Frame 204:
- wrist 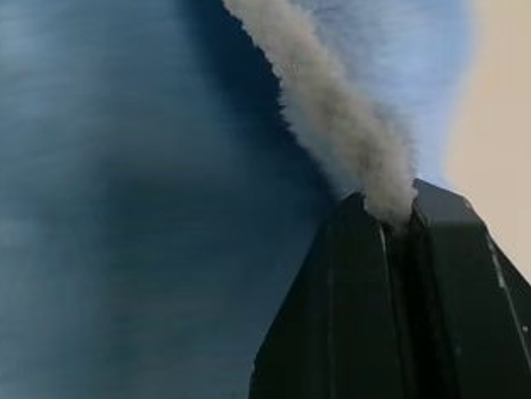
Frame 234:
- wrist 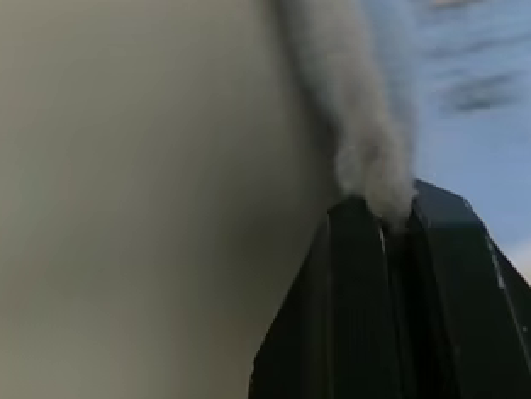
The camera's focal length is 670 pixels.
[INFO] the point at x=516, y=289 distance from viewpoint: 6.8 centimetres.
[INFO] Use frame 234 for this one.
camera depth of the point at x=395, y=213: 8.2 centimetres.
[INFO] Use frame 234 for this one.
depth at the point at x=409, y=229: 8.0 centimetres.
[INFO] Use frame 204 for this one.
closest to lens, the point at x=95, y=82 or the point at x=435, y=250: The point at x=435, y=250.
